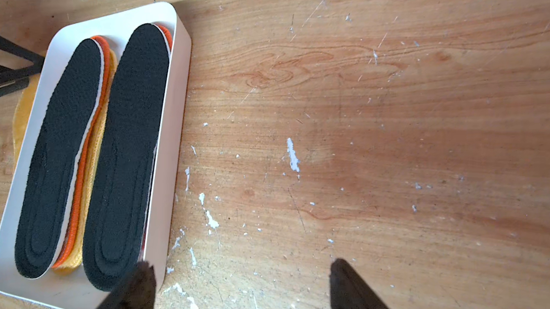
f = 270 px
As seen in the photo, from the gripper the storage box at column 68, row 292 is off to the left.
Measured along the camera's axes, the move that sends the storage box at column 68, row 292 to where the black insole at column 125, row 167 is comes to 5.0 cm right, 10.8 cm up and 0.7 cm forward.
